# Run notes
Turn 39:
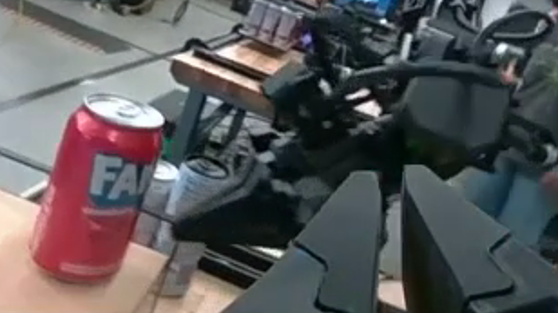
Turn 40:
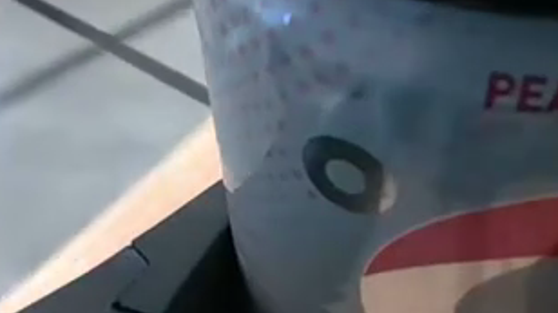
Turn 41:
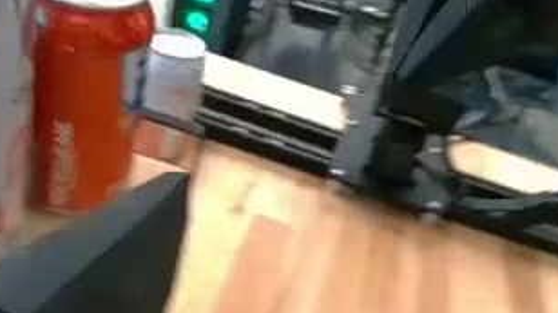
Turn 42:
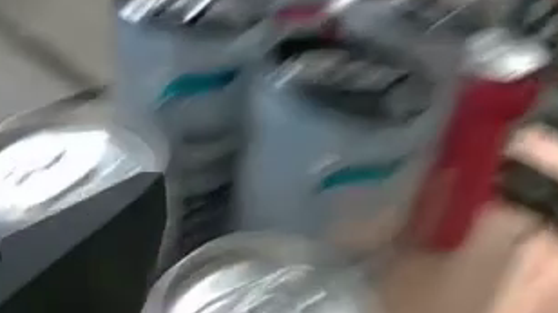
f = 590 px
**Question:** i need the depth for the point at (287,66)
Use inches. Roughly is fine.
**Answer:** Around 7 inches.

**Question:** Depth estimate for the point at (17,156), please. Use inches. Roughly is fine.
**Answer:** Its depth is about 7 inches.

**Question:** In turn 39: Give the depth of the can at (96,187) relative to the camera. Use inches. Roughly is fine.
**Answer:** That's 16 inches.

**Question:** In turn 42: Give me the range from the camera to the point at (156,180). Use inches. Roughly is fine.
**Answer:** Estimated at 4 inches.

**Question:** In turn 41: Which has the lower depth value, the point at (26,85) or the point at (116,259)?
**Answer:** Closer: the point at (116,259)

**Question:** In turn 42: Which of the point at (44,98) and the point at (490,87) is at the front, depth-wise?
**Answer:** Looks like the point at (490,87).

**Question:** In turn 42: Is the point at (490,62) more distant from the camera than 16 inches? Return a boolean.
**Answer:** false

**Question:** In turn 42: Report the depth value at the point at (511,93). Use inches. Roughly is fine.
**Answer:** Depth: 11 inches.

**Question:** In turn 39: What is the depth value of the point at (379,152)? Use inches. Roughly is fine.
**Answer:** Close to 16 inches.

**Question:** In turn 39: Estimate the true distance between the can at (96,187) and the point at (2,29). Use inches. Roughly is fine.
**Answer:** Around 162 inches, point to point.

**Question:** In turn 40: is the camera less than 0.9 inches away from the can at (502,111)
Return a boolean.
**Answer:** false

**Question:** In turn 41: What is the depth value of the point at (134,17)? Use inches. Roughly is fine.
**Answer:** About 11 inches from the camera.

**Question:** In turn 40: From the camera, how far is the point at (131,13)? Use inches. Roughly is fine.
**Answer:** The camera is 87 inches from the point at (131,13).

